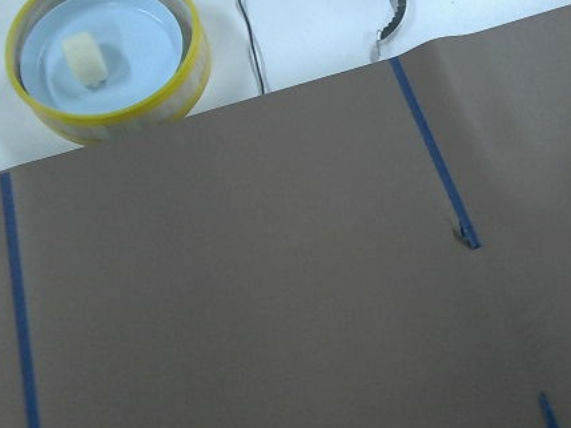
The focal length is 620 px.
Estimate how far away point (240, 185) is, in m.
0.571
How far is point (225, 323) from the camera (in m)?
0.520
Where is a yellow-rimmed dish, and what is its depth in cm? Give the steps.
Pixel: (105, 51)
Opposite edges: (8, 76), (201, 23)
Apparent size = √((201 - 8)² + (76 - 23)²) = 200 px
Actual size ≈ 18.5 cm
Distance = focal length · actual size / apparent size = 620 · 18.5 / 200 = 57.4 cm
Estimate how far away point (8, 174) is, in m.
0.551
